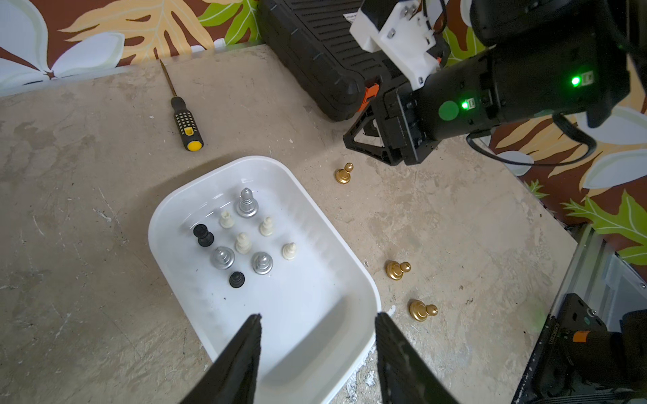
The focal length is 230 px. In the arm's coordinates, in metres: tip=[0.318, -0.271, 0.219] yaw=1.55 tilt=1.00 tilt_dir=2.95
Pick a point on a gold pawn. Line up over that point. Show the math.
Gold pawn: pixel (342, 174)
Spot straight below the gripper: (277, 331)
Error right in the image ≈ 0.085 m
Error up in the image ≈ 0.212 m
Image right, in the arm's axes = (cos(yaw), sin(yaw)) = (cos(1.55), sin(1.55)) = (0.021, 1.000)
Image up, in the arm's axes = (-sin(yaw), cos(yaw)) = (-1.000, 0.021)
Move = error right × image right + error up × image up = 0.085 × (0.021, 1.000) + 0.212 × (-1.000, 0.021) = (-0.210, 0.089) m
Target = tip + move = (0.318, -0.271) + (-0.210, 0.089) = (0.108, -0.182) m
Length of the move = √((-0.210)² + 0.089²) = 0.228 m
Lined up before moving (within 0.02 m)? 0.228 ≥ 0.02, so no
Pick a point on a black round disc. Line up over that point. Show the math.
Black round disc: pixel (237, 279)
Spot straight below the gripper: (277, 331)
Error right in the image ≈ -0.053 m
Error up in the image ≈ 0.051 m
Image right, in the arm's axes = (cos(yaw), sin(yaw)) = (cos(1.55), sin(1.55)) = (0.021, 1.000)
Image up, in the arm's axes = (-sin(yaw), cos(yaw)) = (-1.000, 0.021)
Move = error right × image right + error up × image up = -0.053 × (0.021, 1.000) + 0.051 × (-1.000, 0.021) = (-0.052, -0.052) m
Target = tip + move = (0.318, -0.271) + (-0.052, -0.052) = (0.266, -0.323) m
Length of the move = √((-0.052)² + (-0.052)²) = 0.074 m
Lined up before moving (within 0.02 m)? 0.074 ≥ 0.02, so no
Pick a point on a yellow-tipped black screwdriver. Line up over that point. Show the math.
Yellow-tipped black screwdriver: pixel (189, 133)
Spot straight below the gripper: (277, 331)
Error right in the image ≈ -0.144 m
Error up in the image ≈ 0.227 m
Image right, in the arm's axes = (cos(yaw), sin(yaw)) = (cos(1.55), sin(1.55)) = (0.021, 1.000)
Image up, in the arm's axes = (-sin(yaw), cos(yaw)) = (-1.000, 0.021)
Move = error right × image right + error up × image up = -0.144 × (0.021, 1.000) + 0.227 × (-1.000, 0.021) = (-0.230, -0.139) m
Target = tip + move = (0.318, -0.271) + (-0.230, -0.139) = (0.088, -0.410) m
Length of the move = √((-0.230)² + (-0.139)²) = 0.269 m
Lined up before moving (within 0.02 m)? 0.269 ≥ 0.02, so no
